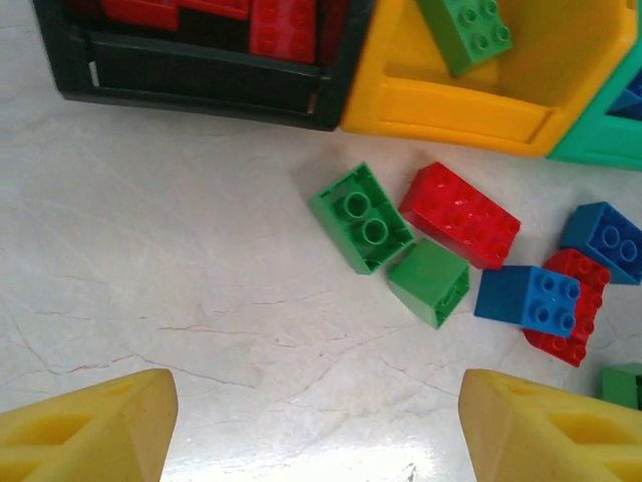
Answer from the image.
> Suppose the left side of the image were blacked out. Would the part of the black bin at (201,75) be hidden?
yes
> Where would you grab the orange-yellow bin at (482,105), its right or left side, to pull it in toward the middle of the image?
left
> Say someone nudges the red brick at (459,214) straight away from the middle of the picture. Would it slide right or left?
right
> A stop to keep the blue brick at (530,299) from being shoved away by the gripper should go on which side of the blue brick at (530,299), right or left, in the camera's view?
right
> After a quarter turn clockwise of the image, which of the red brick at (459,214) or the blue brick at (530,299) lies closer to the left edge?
the blue brick
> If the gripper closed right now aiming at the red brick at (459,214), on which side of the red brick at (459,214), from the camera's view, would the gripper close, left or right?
left
